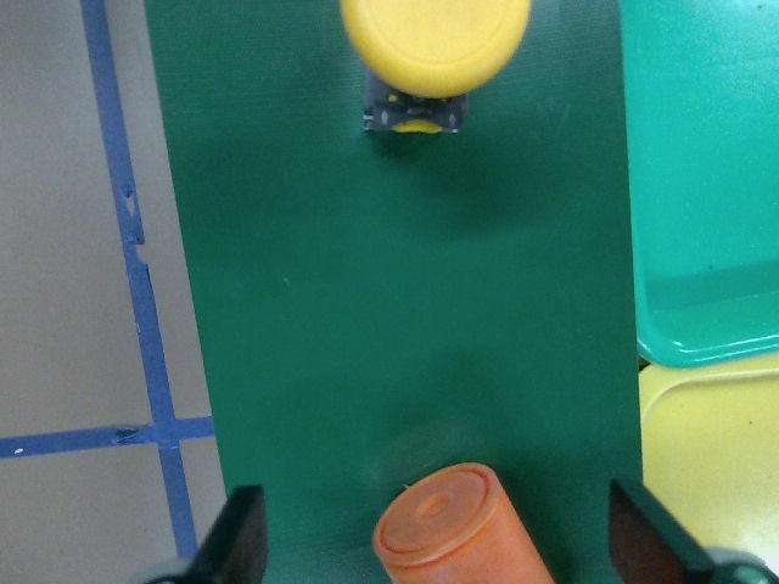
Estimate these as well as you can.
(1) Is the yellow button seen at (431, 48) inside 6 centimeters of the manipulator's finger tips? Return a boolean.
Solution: false
